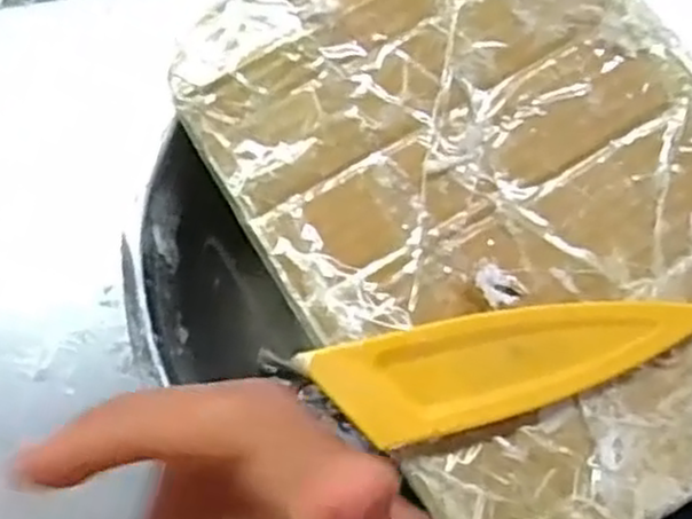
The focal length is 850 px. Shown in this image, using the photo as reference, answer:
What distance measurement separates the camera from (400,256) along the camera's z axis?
0.927ft

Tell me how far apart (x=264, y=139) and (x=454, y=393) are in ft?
0.34

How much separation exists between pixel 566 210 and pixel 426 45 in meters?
0.07

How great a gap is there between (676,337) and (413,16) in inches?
5.48

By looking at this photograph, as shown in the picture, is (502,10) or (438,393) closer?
(438,393)

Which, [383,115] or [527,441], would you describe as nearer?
[527,441]

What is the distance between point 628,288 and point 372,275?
8.2 centimetres

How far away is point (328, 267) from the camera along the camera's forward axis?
10.97 inches

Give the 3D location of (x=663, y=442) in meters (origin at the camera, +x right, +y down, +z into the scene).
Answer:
(0.097, 0.056, 0.269)

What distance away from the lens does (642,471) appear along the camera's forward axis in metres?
0.27

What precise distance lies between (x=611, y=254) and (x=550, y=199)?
0.087 ft

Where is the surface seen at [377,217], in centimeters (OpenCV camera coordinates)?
(1.0, -1.4, 28.6)

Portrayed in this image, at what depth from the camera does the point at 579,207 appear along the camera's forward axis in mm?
292

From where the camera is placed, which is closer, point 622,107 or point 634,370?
point 634,370

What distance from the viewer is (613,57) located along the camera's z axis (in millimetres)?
308

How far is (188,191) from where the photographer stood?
0.30m

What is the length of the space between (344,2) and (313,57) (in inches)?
0.95

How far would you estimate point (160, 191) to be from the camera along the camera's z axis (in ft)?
0.94

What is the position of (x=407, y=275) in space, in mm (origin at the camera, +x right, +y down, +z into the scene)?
(20, 5, 282)

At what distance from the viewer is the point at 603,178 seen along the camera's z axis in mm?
296

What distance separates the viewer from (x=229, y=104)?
0.29 metres
